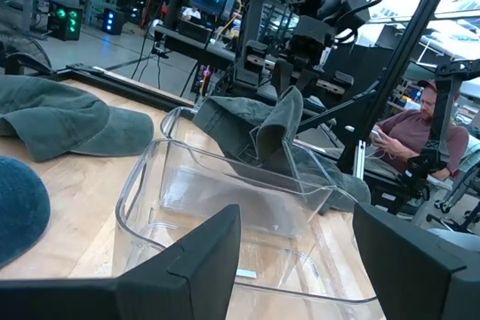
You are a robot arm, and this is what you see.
1. Suppose the stitched brim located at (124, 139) stays put and the hat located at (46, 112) gets nudged toward it. Seen from the camera, does the hat slide left or right?
Right
2. If the stitched brim swapped spots with whatever lies at the centre of the frame, would the stitched brim head left or right?
Right
3. To move the hat toward the middle of the image, do I slide it right or left?
Right
